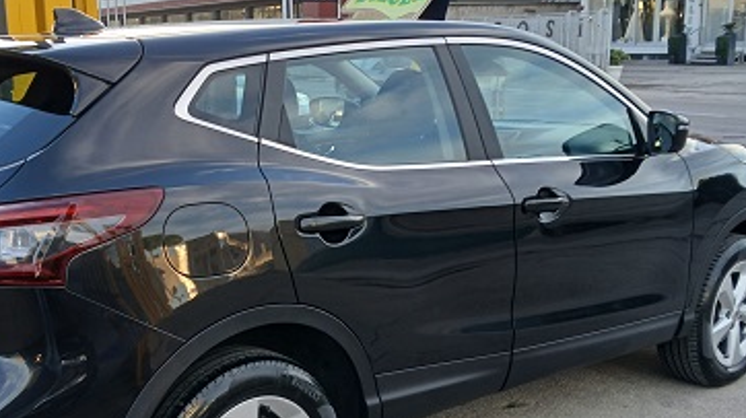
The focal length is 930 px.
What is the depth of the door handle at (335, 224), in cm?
249.5
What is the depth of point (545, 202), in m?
3.083
